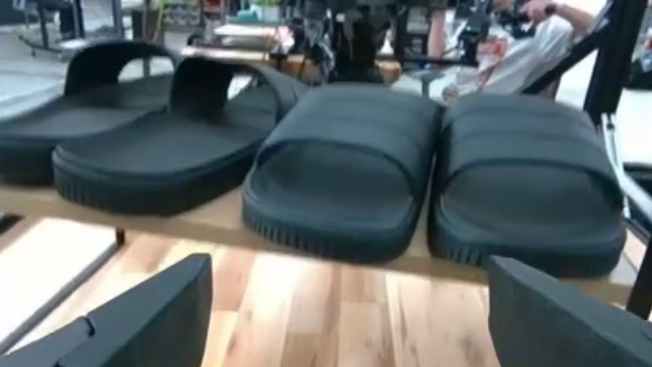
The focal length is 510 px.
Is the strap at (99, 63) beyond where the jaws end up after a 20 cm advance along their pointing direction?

yes

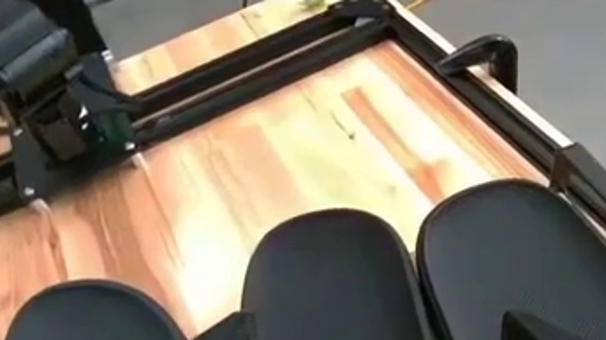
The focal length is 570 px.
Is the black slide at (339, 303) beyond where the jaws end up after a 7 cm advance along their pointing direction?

yes

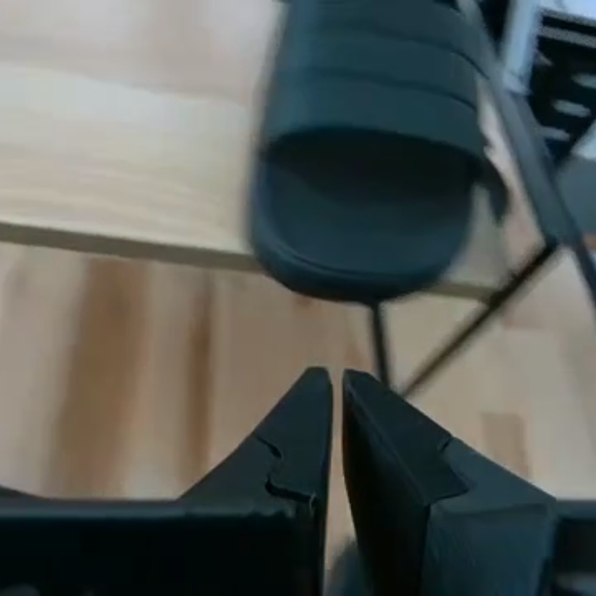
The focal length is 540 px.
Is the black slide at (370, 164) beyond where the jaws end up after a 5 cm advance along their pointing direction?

yes

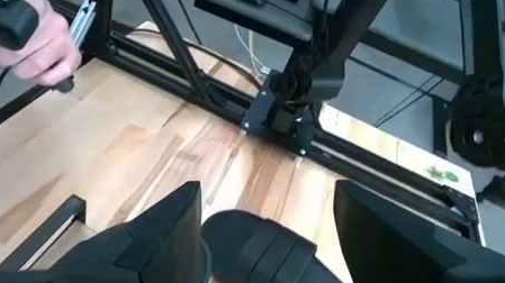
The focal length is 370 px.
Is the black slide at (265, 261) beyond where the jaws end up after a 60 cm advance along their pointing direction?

no

